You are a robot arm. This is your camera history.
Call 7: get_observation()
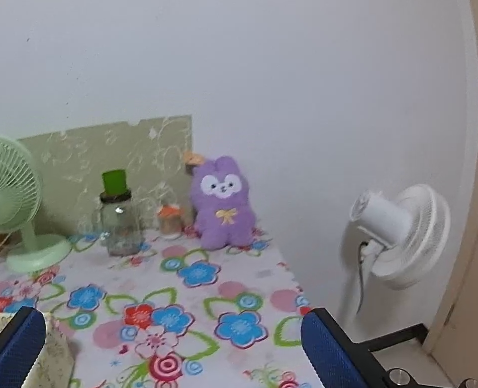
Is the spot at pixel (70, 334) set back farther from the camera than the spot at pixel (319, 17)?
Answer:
no
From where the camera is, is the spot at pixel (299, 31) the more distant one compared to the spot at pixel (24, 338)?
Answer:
yes
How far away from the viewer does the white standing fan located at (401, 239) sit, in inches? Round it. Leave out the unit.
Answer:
28
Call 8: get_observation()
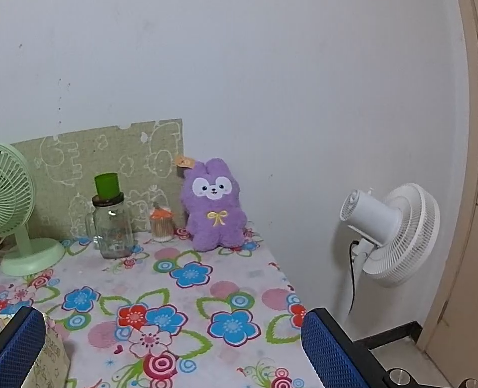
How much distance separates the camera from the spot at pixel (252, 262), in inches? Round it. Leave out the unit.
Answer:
25
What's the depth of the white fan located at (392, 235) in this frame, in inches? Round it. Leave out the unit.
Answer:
29
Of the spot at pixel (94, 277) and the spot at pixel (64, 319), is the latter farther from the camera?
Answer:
no
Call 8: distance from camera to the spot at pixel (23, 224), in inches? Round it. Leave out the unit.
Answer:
21
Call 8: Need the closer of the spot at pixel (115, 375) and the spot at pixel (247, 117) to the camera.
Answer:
spot at pixel (115, 375)
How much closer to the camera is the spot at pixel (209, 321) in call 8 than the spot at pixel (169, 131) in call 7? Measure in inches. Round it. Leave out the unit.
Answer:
11
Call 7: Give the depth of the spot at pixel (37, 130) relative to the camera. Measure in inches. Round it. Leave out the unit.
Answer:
25
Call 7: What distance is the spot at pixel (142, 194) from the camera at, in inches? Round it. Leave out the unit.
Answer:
30
